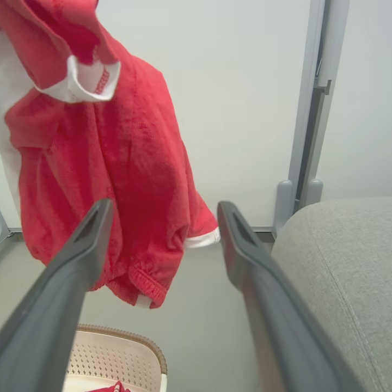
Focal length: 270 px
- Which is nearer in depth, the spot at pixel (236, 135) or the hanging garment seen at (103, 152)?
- the hanging garment seen at (103, 152)
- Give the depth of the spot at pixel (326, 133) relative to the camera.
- 71.5 cm
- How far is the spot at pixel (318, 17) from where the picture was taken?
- 58.4 cm
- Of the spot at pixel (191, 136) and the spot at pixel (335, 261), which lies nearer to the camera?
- the spot at pixel (335, 261)
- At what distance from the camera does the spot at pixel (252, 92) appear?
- 66.4 cm
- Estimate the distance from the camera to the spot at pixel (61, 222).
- 15.7 cm
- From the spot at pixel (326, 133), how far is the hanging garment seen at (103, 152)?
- 69.8 cm
